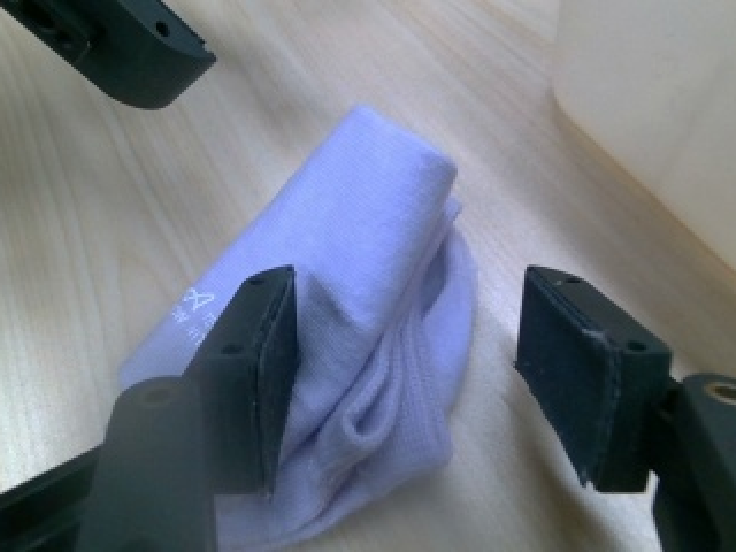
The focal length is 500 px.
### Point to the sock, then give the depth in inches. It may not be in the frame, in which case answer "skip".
(339, 334), 3.4 in

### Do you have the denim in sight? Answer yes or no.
no

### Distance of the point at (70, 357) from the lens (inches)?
around 5.4 in

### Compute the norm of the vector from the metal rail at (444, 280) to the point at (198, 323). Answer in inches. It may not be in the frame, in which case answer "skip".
skip

